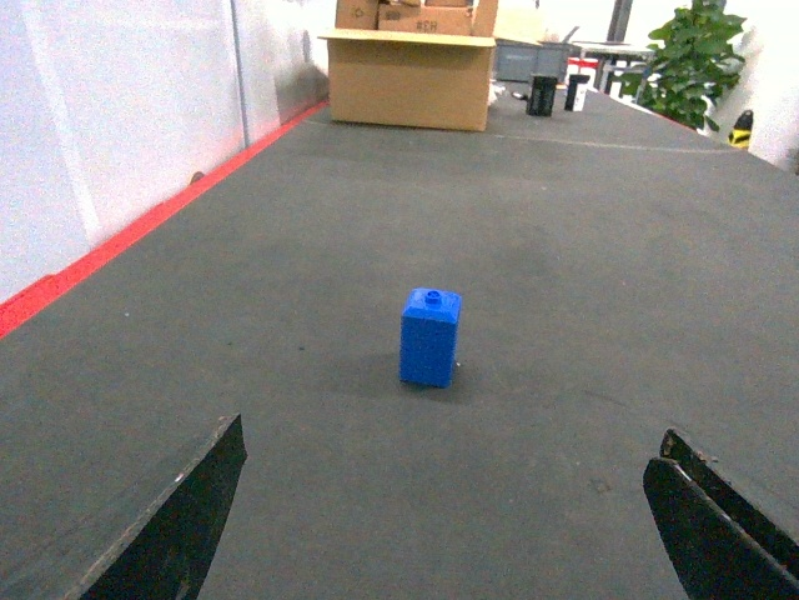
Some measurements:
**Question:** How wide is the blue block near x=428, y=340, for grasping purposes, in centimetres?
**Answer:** Approximately 4.6 cm.

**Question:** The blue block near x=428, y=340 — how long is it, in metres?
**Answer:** Maybe 0.083 m.

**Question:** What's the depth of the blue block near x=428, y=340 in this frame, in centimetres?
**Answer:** Its depth is about 42.2 cm.

